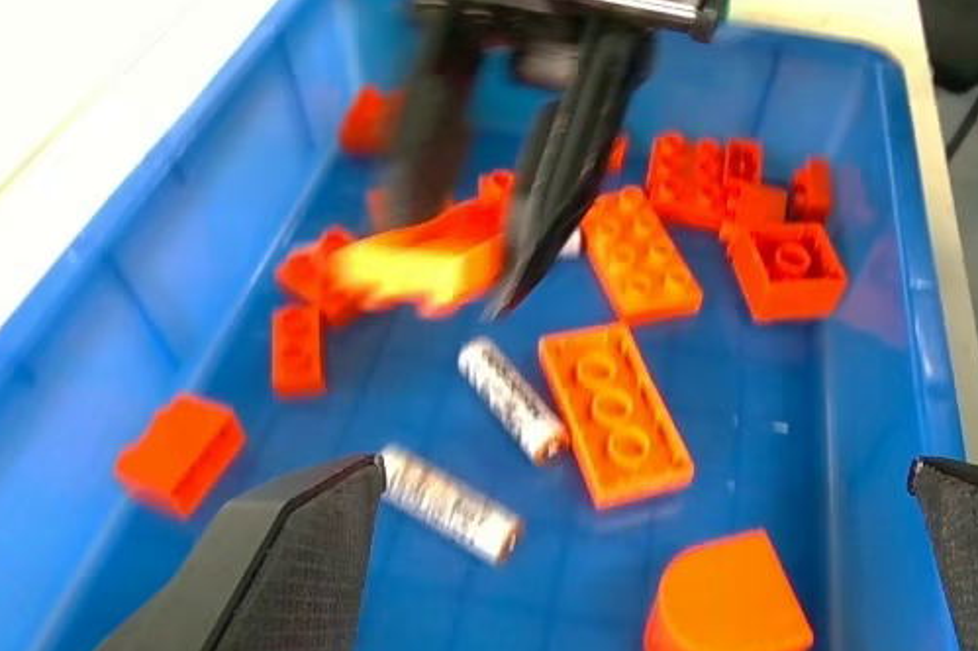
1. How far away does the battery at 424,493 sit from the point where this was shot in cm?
Seen from the camera, the battery at 424,493 lies at a depth of 22.2 cm.
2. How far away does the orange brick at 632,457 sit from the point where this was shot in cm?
Seen from the camera, the orange brick at 632,457 lies at a depth of 22.9 cm.
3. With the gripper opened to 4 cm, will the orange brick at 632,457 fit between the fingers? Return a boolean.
True
